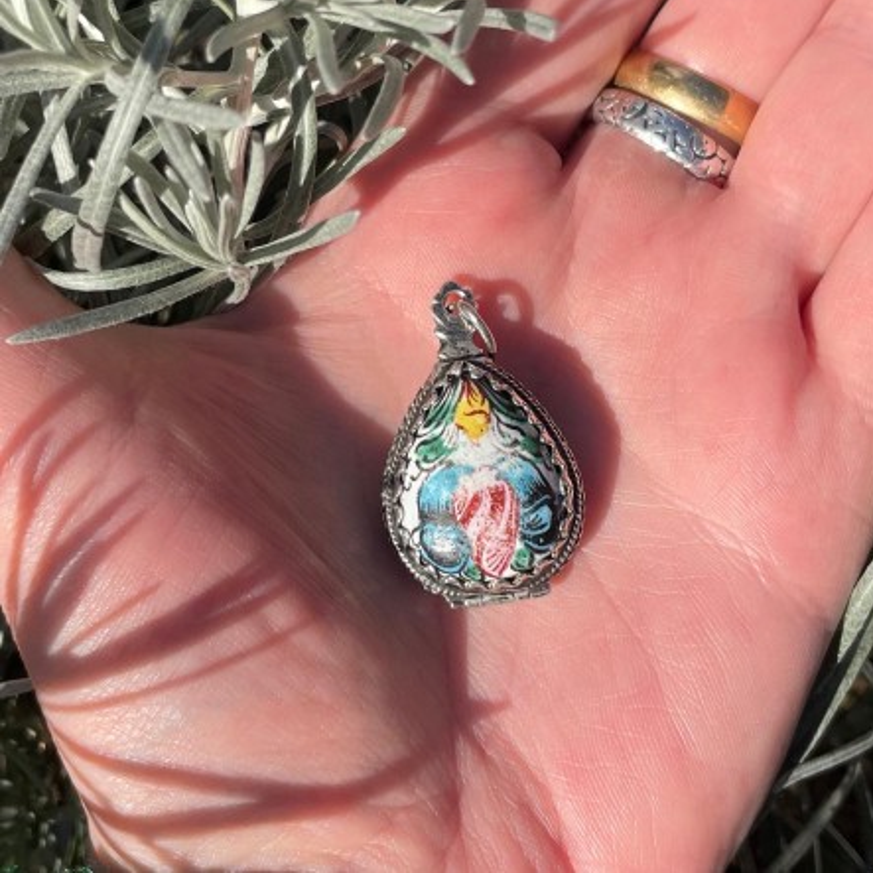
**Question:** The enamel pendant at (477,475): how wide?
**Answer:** Just about 2.2 centimeters.

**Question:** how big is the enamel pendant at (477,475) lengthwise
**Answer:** Probably 3.7 centimeters.

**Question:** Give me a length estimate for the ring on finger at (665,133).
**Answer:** 2.0 centimeters end to end.

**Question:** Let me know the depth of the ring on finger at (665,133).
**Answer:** Roughly 23.2 centimeters from the viewpoint.

